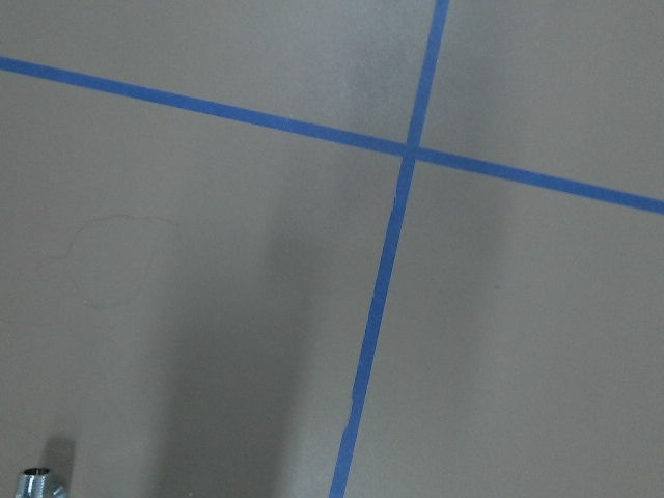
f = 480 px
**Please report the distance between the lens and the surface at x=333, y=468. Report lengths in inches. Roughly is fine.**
Approximately 13 inches

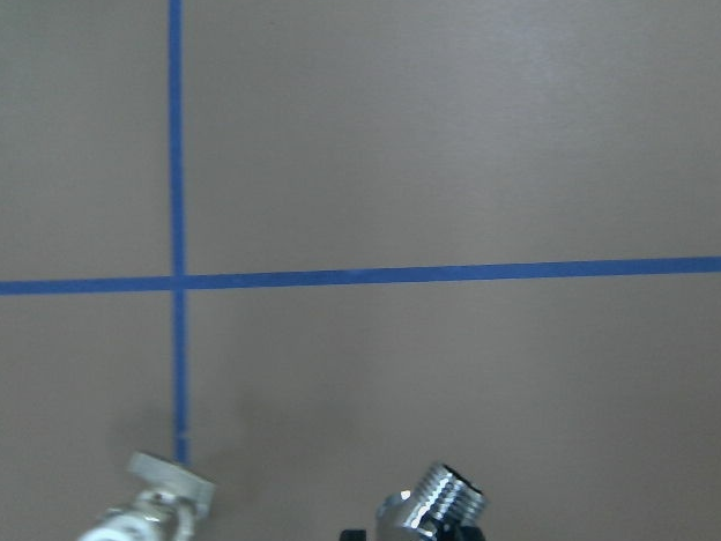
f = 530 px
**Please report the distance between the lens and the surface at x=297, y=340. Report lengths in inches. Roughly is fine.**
Approximately 14 inches

